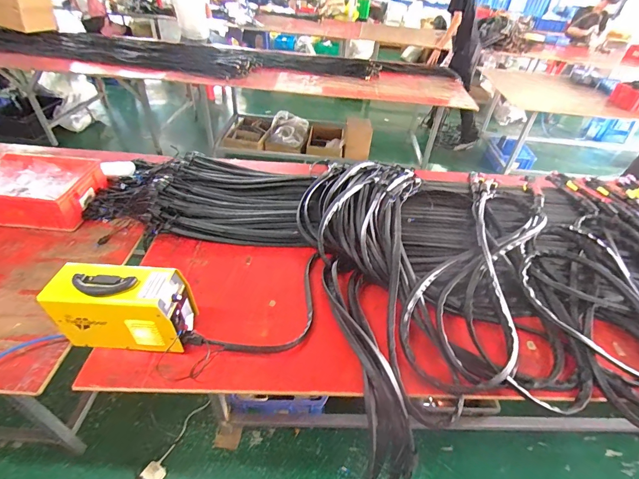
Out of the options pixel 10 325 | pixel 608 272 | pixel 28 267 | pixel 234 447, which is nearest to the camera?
pixel 10 325

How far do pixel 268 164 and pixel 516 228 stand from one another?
117.7 cm

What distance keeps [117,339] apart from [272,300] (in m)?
0.43

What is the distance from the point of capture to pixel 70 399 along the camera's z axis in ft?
4.77

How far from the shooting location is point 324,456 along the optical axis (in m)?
1.42

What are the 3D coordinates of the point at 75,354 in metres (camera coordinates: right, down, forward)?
(-0.997, 0.469, 1.389)

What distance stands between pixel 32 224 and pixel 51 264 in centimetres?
28.3

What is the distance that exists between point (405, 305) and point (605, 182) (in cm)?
140.9

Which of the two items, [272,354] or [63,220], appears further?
[63,220]

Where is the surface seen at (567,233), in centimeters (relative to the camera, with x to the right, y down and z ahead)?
(96.9, -2.1, 132.8)

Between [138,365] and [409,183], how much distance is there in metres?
1.24

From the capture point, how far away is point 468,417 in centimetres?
150.8

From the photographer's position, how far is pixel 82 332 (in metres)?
0.86

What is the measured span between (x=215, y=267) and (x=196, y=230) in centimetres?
19.3

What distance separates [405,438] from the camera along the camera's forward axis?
2.777ft

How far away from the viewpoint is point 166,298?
2.760 ft

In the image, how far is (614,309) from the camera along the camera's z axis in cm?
110.0

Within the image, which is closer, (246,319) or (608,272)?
(246,319)

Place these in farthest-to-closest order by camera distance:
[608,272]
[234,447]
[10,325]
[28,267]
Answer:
[234,447] → [608,272] → [28,267] → [10,325]

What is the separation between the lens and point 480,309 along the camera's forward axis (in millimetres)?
1135

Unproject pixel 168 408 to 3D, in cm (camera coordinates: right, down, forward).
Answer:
(-66.1, 74.0, 147.6)

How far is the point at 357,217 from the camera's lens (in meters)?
1.28

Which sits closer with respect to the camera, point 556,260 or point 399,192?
point 556,260
